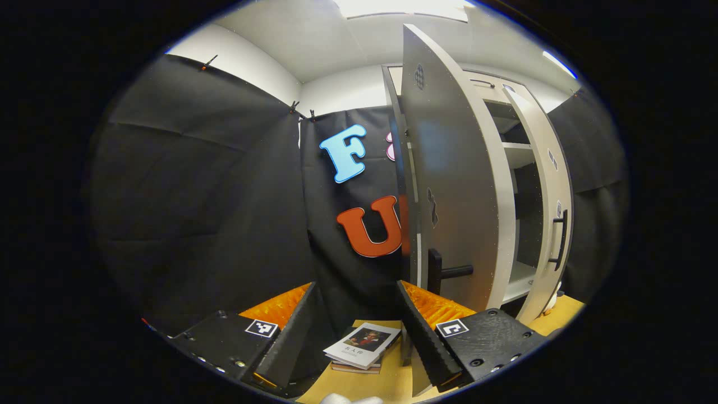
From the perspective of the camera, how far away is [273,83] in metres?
0.94

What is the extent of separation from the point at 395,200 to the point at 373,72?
131.7 cm

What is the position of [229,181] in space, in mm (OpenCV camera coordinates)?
(-458, -93, 492)

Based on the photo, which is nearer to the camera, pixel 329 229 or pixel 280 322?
pixel 280 322

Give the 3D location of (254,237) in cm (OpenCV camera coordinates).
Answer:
(-39.9, 13.5, 57.7)

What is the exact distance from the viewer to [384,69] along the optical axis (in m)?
0.34

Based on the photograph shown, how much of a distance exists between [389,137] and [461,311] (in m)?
0.95

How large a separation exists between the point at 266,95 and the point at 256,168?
0.42m

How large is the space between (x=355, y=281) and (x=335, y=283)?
12.0cm

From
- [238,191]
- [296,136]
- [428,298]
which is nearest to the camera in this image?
[428,298]

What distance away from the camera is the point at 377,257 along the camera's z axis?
3.107 ft

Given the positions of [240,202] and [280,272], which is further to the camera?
[280,272]

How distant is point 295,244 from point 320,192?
0.34 metres

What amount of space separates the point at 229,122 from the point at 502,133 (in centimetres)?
104.9

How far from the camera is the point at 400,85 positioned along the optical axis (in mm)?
329

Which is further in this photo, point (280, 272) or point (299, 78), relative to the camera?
point (299, 78)

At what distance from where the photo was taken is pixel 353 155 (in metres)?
0.93

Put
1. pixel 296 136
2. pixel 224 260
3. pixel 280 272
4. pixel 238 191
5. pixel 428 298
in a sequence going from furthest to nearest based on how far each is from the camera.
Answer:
pixel 296 136 → pixel 280 272 → pixel 238 191 → pixel 224 260 → pixel 428 298

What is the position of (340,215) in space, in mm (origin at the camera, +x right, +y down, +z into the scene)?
(-116, 59, 949)

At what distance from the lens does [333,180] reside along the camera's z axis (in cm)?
94.5

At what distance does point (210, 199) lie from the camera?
1.384ft

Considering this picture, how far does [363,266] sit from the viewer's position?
0.96 metres

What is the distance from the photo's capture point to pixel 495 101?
0.958 feet
